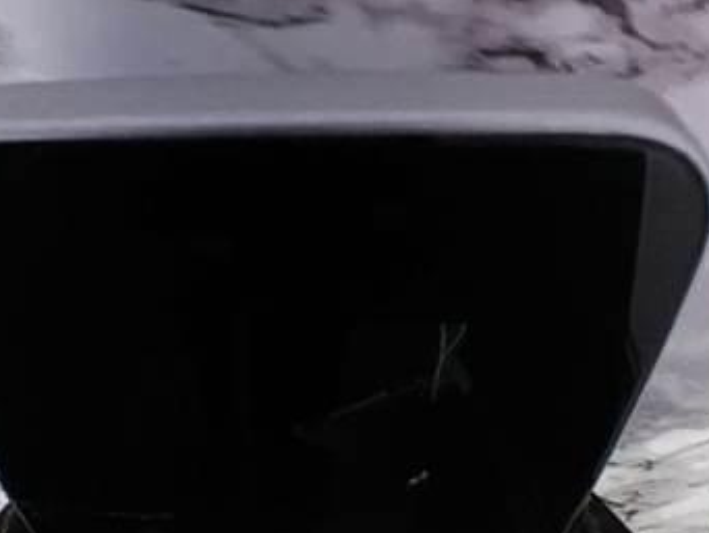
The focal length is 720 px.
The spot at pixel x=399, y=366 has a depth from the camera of six centimetres.
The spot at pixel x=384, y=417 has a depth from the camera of seven centimetres.
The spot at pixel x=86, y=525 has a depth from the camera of eight centimetres.
